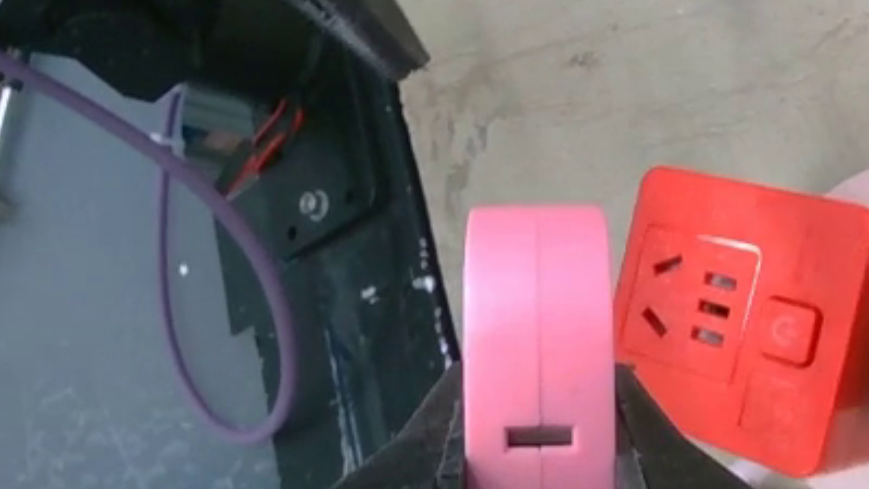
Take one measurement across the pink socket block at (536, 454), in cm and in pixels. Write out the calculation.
Real size ~ 1.5 cm
Endpoints: (466, 456), (616, 453)
Size in pixels = sqrt((616 - 466)**2 + (456 - 453)**2) = 150 px
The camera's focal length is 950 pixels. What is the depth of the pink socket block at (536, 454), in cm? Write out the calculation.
Depth = focal length * real size / size in pixels = 950 * 1.5 / 150 = 9.5 cm
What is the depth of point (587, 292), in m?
0.10
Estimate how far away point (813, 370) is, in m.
0.20
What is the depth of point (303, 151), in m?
0.43
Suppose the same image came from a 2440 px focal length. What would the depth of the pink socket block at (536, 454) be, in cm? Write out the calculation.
Depth = focal length * real size / size in pixels = 2440 * 1.5 / 150 = 24.4 cm
